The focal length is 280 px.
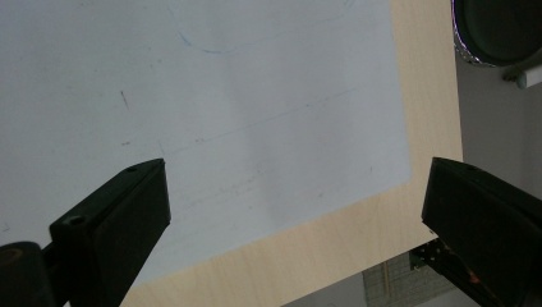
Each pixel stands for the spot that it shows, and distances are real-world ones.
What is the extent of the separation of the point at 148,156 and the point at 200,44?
0.11 m

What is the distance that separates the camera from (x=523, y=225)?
0.206 ft

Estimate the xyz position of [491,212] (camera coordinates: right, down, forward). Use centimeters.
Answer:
(5.7, 1.5, 7.1)

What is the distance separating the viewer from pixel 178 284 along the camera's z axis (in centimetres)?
30.9

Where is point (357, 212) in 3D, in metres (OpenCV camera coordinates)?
(0.109, 0.075, 0.347)

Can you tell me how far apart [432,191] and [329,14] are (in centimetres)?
22.4

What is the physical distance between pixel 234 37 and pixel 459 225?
0.746 ft

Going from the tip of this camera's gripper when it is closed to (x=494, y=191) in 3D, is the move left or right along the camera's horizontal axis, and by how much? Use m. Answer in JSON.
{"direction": "right", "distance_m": 0.050}

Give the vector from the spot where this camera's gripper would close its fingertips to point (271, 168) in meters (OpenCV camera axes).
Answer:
(-0.008, 0.009, 0.176)

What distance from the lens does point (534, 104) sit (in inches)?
47.89

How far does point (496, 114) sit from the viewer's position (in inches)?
46.61

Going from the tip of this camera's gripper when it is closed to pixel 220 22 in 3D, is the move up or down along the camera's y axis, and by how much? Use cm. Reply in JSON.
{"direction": "up", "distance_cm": 12.2}

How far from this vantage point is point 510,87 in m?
1.17

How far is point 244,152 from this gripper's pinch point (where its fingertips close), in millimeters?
169

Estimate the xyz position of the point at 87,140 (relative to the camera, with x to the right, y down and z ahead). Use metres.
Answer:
(-0.161, -0.012, 0.243)

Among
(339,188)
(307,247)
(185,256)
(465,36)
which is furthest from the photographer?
(465,36)

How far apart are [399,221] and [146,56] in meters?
0.35

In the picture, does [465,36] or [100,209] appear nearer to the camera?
[100,209]

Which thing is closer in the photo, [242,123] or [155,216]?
[155,216]

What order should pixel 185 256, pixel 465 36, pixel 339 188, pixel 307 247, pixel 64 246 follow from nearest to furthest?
pixel 64 246
pixel 185 256
pixel 339 188
pixel 307 247
pixel 465 36

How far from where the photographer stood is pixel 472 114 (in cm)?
115.6

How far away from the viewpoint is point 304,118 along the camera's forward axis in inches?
11.18

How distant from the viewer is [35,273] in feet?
0.17

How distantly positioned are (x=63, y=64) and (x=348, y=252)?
0.36 m

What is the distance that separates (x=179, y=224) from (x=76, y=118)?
0.440 feet

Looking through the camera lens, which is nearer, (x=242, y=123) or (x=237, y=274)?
(x=242, y=123)

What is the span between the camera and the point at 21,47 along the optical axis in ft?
0.71
